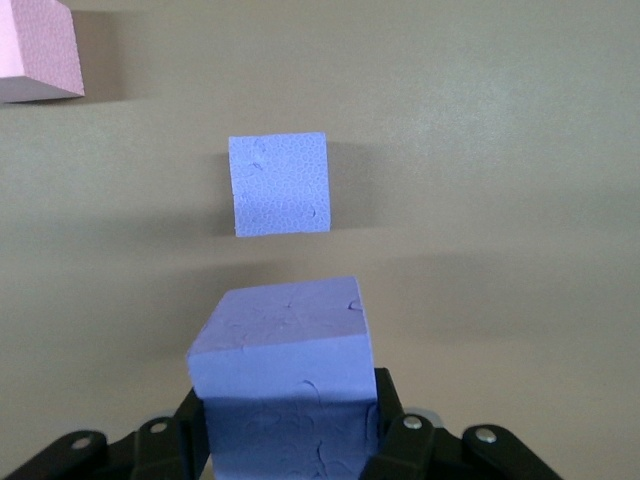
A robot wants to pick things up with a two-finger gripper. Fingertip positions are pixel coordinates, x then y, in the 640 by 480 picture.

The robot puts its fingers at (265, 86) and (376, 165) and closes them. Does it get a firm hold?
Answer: No

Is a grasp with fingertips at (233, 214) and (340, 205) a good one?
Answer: Yes

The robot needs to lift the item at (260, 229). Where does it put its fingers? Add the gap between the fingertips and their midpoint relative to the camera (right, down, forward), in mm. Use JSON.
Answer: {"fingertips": [[227, 187], [344, 182]], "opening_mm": 80, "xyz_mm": [-25, -39, 266]}

